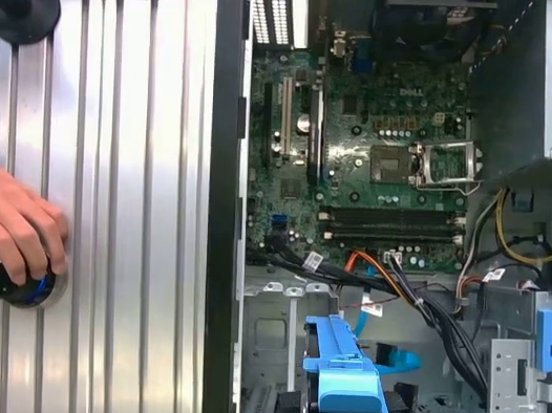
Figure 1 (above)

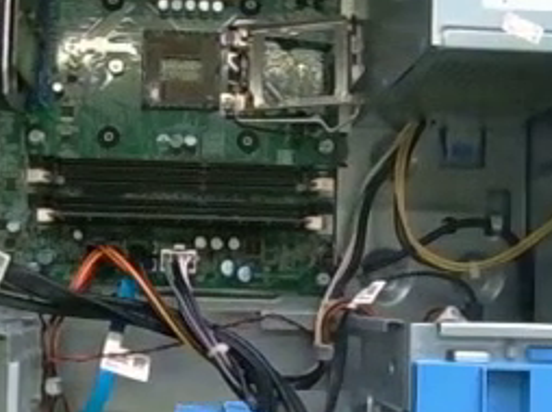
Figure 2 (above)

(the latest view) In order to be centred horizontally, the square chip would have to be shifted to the right.
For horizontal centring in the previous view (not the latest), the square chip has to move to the left.
